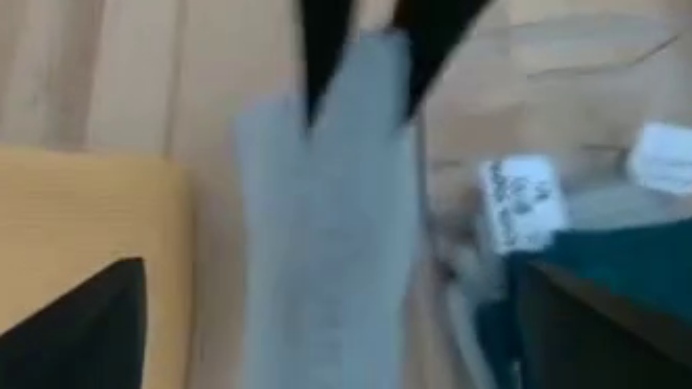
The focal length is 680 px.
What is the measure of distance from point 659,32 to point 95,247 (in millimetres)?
339

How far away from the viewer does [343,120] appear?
133mm

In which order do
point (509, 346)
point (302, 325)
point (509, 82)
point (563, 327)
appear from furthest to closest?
point (509, 82) > point (509, 346) > point (302, 325) > point (563, 327)

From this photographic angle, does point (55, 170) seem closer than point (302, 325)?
No

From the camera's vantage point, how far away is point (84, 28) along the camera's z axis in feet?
1.22

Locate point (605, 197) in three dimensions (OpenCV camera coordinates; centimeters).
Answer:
(12.6, 0.1, 34.4)

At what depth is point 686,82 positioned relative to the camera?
401 millimetres

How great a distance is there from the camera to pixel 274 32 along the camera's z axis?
0.38 m

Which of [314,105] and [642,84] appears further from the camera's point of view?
[642,84]

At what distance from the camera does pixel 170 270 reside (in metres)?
0.31

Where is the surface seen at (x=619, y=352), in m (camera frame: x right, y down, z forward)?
(0.032, 0.019, 0.085)

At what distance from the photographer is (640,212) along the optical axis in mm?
340

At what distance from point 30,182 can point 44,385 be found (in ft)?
0.91

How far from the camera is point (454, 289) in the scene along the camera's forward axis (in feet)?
1.11

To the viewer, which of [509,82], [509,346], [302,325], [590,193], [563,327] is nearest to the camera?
[563,327]

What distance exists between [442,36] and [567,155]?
10.65 inches

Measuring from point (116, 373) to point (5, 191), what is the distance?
0.27m

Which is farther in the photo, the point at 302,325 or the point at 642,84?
the point at 642,84

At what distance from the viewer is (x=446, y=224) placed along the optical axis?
1.173 feet

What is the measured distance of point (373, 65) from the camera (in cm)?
13.1

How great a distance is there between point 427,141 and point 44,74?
215mm

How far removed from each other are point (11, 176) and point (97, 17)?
0.11m

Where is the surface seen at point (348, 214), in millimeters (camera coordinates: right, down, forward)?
(0, 4, 133)
